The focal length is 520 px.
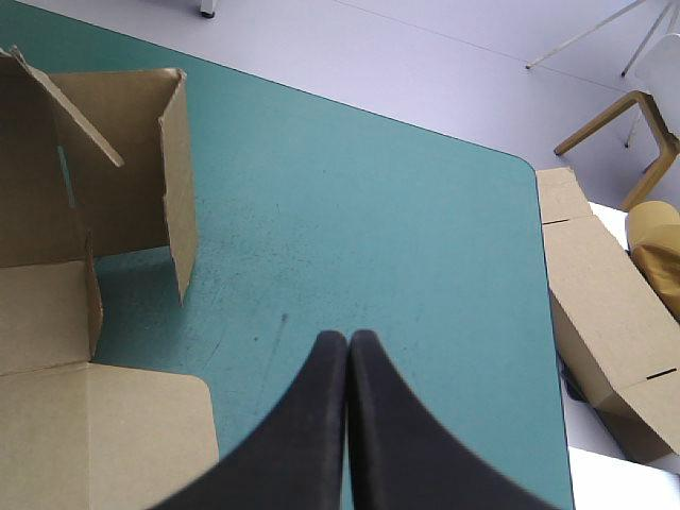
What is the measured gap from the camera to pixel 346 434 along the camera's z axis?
0.350 feet

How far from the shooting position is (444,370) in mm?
559

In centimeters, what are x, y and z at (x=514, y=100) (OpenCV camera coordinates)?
(82.7, -61.5, 249.4)

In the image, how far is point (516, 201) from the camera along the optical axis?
0.74 m

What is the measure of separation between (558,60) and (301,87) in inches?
59.23

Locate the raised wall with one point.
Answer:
(174,181)

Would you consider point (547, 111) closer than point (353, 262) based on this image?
No

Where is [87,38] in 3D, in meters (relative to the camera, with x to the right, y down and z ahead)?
(-0.329, -0.251, 0.693)

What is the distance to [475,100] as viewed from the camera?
7.929 feet

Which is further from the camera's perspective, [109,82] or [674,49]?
[674,49]

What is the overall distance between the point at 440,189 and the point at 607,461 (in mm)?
391

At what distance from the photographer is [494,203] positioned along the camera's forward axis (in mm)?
726

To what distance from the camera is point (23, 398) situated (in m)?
0.43

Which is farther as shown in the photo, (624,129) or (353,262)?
(624,129)

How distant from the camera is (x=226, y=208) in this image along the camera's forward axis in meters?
0.60

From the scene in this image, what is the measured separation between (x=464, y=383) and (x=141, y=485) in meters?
0.32

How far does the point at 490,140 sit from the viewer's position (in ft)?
7.47

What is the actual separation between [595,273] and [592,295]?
0.05 m
